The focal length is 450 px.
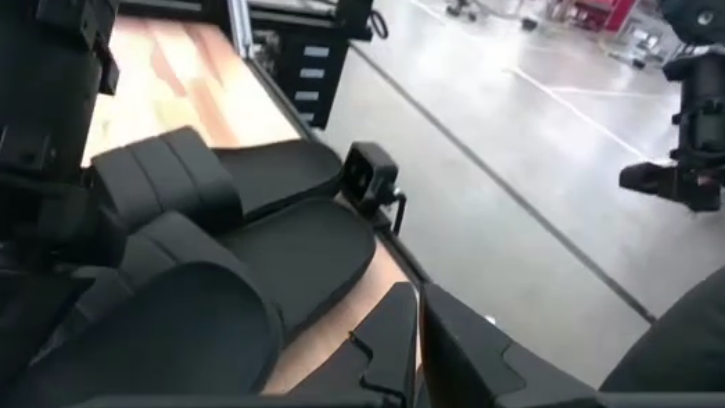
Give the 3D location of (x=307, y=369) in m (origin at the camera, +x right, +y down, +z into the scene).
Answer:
(-0.035, 0.104, 0.278)

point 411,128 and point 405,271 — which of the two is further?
point 411,128

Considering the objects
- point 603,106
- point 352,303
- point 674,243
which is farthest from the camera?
point 603,106

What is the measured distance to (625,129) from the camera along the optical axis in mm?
3418

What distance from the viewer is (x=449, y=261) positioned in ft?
5.54

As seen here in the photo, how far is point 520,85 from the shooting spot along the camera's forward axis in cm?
350.5

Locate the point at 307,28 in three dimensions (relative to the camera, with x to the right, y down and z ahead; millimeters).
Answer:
(-91, -288, 755)

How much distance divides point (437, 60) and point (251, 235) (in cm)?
331.8

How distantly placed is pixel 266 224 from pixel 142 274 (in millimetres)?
124

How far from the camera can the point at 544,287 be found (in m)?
1.71

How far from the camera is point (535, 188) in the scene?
2.32 m

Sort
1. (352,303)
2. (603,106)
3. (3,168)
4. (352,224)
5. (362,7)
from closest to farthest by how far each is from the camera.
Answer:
(3,168) < (352,303) < (352,224) < (362,7) < (603,106)

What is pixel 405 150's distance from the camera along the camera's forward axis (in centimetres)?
224.5

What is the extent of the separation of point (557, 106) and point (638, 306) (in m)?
1.99

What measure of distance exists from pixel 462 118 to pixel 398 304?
275.8 centimetres

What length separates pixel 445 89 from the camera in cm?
301.0

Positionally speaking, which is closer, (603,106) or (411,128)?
(411,128)

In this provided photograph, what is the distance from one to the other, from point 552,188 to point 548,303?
0.91m

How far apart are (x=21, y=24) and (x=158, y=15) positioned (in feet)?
1.90

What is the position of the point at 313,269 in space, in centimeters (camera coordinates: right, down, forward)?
(-3.4, 4.7, 31.9)

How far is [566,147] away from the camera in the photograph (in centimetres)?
282.6

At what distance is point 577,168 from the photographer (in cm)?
263.6

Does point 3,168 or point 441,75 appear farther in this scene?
point 441,75
